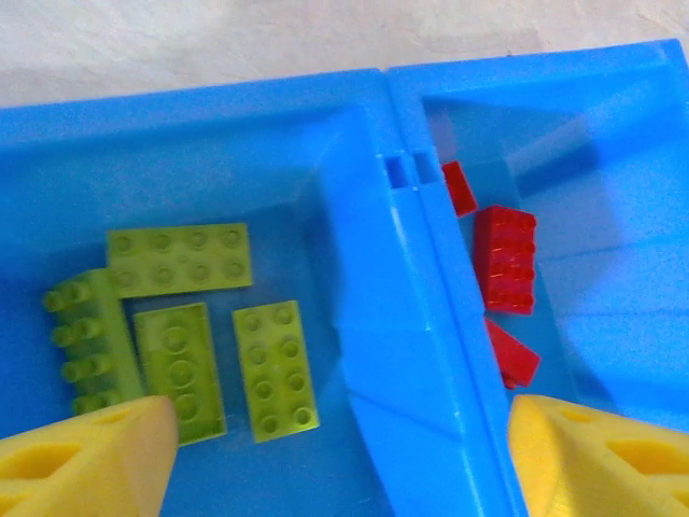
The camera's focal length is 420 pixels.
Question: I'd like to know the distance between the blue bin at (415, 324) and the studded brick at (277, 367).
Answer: 8.9 cm

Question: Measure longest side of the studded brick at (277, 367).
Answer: 6.3 cm

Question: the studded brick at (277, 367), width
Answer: 3.2 cm

